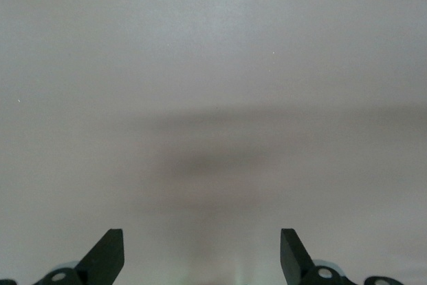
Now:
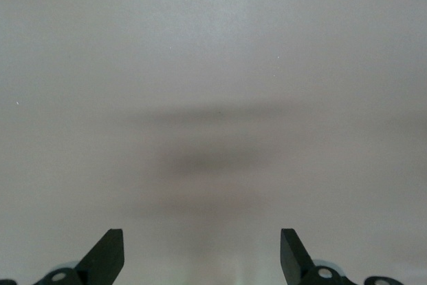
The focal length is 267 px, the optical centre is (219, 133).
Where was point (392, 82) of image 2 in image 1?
[386, 76]
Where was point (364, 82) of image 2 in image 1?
[358, 76]
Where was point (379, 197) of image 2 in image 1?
[376, 190]
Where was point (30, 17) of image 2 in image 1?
[30, 16]
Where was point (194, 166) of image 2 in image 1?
[192, 162]
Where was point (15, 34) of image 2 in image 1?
[16, 33]
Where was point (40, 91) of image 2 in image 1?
[40, 89]
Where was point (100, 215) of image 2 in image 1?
[100, 211]
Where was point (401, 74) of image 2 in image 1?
[395, 67]
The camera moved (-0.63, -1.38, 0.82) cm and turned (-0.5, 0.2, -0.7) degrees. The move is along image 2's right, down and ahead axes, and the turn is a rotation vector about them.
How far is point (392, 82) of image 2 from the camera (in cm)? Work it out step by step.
Same point in image 1: (386, 76)
Lens distortion: small
With the camera's turn undone = (386, 76) rotated by (0.5, -0.2, 0.7) degrees = (386, 76)
Disparity in x = 386 - 392 = -6 px, too small to triangulate
Estimated depth ≈ 50.1 cm
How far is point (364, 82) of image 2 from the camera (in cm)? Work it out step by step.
Same point in image 1: (358, 76)
Lens distortion: small
With the camera's turn undone = (358, 76) rotated by (0.5, -0.2, 0.7) degrees = (358, 75)
Disparity in y = 75 - 82 = -7 px, too small to triangulate
Estimated depth ≈ 50.0 cm
